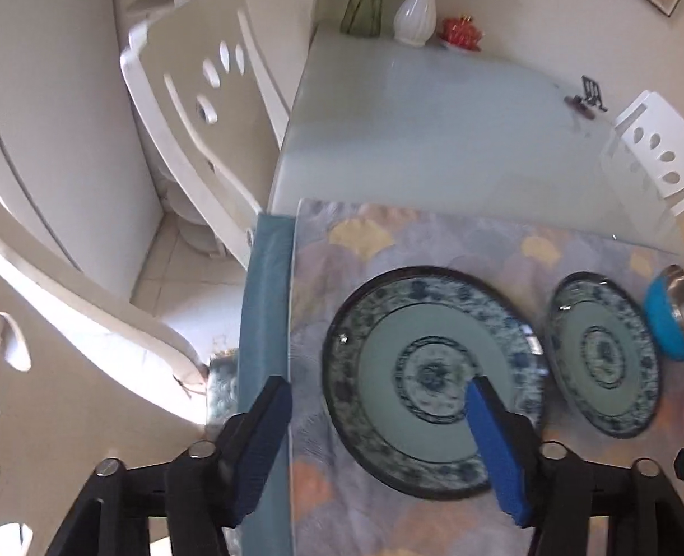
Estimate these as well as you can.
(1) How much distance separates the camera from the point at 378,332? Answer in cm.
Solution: Close to 24.7 cm.
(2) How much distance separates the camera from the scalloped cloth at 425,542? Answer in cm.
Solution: Close to 17.0 cm.
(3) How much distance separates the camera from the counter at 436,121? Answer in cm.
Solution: Close to 44.3 cm.
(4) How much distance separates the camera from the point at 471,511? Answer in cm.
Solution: Close to 18.2 cm.
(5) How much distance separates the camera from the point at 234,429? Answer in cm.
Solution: Close to 8.3 cm.
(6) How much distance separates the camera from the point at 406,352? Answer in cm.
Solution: Close to 24.2 cm.
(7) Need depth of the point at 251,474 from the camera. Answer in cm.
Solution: Estimated at 7.5 cm.
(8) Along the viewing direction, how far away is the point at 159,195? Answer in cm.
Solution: It's about 114.6 cm away.
